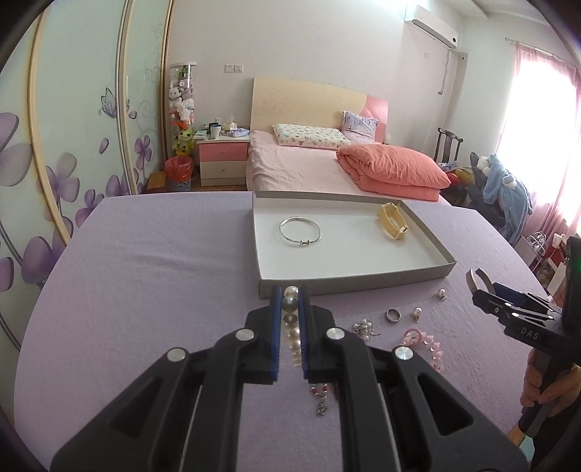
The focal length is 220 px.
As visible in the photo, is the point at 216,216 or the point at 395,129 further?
the point at 395,129

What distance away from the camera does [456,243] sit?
1.369 ft

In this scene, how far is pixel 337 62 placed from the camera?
1727 millimetres

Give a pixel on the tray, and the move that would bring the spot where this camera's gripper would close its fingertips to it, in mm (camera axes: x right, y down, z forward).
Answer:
(363,281), offset (93, 22, 135)

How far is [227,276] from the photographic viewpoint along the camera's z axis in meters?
0.28

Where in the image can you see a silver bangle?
(300, 230)

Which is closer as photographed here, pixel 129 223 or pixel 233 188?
pixel 129 223

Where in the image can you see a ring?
[393,315]

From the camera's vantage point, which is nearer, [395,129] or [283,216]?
[283,216]

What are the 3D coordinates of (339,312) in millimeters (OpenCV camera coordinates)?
(60, 91, 254)

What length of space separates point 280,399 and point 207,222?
289 mm

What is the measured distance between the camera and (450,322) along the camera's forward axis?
0.25m

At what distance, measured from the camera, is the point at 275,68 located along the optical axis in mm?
1685

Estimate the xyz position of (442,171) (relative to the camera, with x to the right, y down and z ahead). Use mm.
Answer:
(1062, -453, 1238)

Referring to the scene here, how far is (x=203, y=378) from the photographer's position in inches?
2.25

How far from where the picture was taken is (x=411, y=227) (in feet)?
1.38

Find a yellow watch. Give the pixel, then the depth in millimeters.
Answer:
[391,227], 382 millimeters

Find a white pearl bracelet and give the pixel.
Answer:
[291, 326]

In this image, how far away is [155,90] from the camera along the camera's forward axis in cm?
136.3

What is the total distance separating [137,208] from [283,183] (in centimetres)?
90.3

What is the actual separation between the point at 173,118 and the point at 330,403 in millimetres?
2191

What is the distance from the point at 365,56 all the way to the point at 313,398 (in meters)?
2.69
